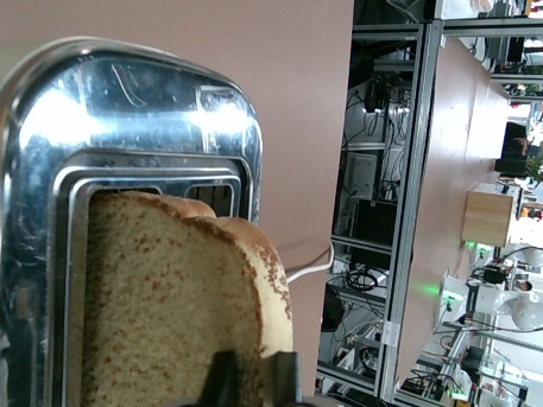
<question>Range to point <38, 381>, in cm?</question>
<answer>16.0</answer>
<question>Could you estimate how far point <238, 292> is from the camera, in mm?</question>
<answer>145</answer>
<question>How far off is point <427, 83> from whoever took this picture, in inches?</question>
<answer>50.1</answer>
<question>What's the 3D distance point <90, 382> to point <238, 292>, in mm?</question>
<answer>78</answer>
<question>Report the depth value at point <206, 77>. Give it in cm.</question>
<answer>21.2</answer>
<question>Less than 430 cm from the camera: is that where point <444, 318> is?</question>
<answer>Yes</answer>
